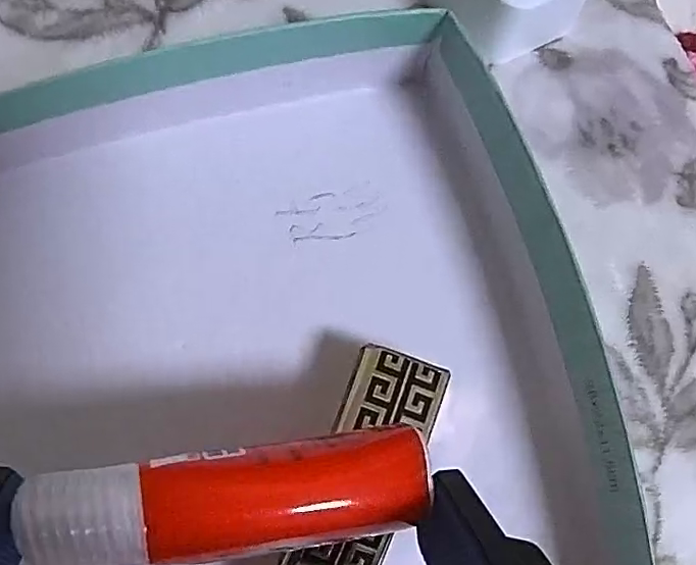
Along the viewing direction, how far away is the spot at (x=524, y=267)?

approx. 15.7 cm

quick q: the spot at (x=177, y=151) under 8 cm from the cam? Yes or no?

no

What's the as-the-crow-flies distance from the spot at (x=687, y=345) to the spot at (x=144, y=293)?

approx. 15.8 cm

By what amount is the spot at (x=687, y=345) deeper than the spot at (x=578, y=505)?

approx. 2.6 cm

